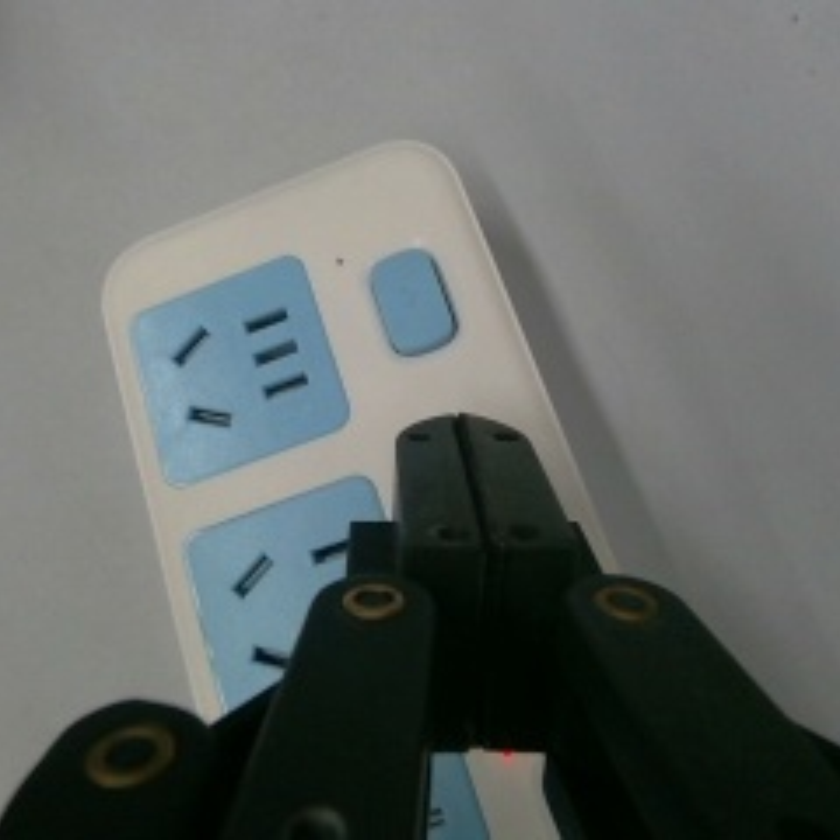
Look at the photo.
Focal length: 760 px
Prompt: For a two-finger grasp, how wide is the blue switch button? Answer in a sentence.
Response: The blue switch button has a width of 1.2 cm.

Prompt: What depth would a depth sensor at the camera report for the blue switch button? Answer in a sentence.
Response: Looking through the camera, the blue switch button is about 12.9 cm away.

